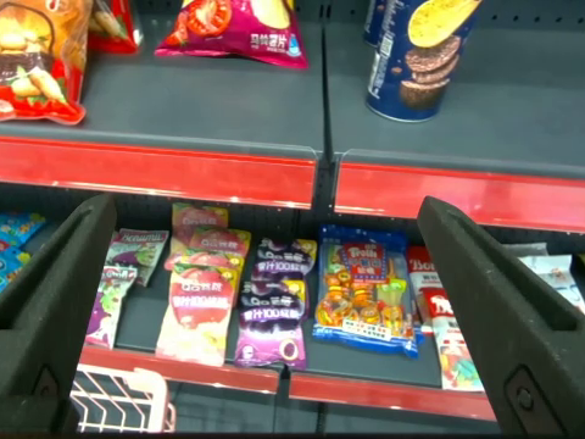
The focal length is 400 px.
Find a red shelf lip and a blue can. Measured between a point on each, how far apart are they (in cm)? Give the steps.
Red shelf lip: pixel (206, 176), depth ≈ 33.7 cm
Blue can: pixel (425, 31), depth ≈ 31.2 cm
Offset across the image ≈ 20.5 cm
Depth offset = 33.7 - 31.2 = 2.5 cm
Total distance = sqrt(offset across the image^2 + depth offset^2) = sqrt(20.5^2 + 2.5^2) = 20.7 cm
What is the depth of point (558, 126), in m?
0.359
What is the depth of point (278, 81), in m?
0.420
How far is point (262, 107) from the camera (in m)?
0.379
